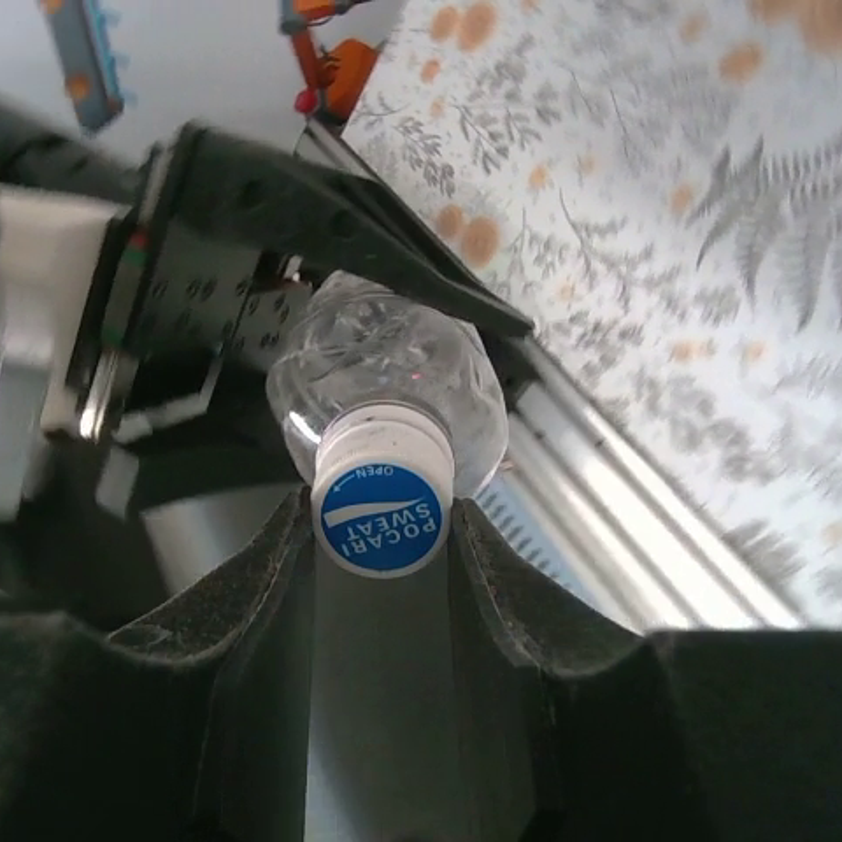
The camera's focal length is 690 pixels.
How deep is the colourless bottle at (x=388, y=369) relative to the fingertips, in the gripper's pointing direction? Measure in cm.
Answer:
4.5cm
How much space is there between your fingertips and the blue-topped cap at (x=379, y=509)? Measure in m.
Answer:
0.017m
